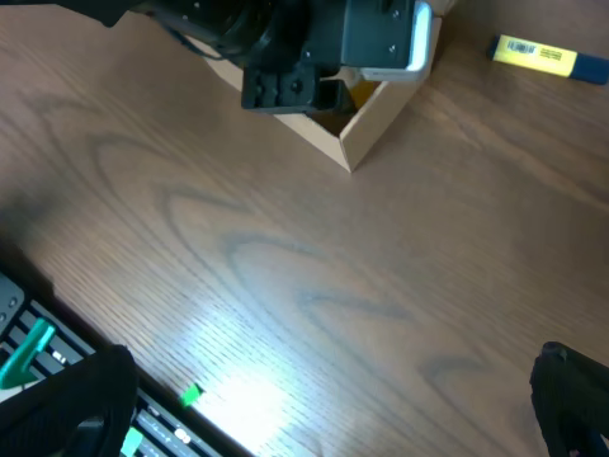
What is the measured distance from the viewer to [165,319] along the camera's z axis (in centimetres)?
44.5

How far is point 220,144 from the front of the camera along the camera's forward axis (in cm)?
46.1

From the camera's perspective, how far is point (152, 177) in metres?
0.47

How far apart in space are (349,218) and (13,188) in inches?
15.83

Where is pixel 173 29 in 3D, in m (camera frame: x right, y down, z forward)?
(-0.076, -0.115, 0.242)

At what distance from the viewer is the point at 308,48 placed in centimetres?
25.9

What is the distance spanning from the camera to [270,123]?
45.2cm

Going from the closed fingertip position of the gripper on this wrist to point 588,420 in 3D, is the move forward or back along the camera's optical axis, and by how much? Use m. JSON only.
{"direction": "back", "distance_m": 0.023}

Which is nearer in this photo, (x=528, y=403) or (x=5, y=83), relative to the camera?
(x=528, y=403)

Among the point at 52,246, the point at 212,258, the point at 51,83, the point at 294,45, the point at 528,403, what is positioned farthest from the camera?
the point at 51,83

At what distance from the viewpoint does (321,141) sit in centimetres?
39.0

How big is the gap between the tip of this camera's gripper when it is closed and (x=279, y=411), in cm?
34.7

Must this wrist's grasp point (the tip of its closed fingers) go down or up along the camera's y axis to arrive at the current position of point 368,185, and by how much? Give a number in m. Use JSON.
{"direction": "up", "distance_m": 0.078}

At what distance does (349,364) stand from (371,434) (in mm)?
67

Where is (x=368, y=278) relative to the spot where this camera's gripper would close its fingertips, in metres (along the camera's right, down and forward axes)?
(0.059, 0.016, 0.314)

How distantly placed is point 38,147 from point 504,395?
0.58m

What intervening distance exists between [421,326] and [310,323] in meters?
0.11

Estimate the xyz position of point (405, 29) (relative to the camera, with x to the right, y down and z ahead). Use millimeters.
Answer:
(58, -114, 231)

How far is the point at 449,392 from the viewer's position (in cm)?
37.9

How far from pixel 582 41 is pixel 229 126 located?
38.0cm

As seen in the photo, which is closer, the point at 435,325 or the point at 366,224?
the point at 435,325

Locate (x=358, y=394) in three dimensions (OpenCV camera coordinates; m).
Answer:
(0.053, 0.160, 0.395)

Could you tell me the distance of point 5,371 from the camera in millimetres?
422

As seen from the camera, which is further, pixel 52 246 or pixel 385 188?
pixel 52 246

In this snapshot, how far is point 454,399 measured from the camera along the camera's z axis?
377mm

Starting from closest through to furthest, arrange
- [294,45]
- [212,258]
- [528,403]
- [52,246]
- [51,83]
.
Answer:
[294,45]
[528,403]
[212,258]
[52,246]
[51,83]

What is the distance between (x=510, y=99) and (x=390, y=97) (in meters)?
0.14
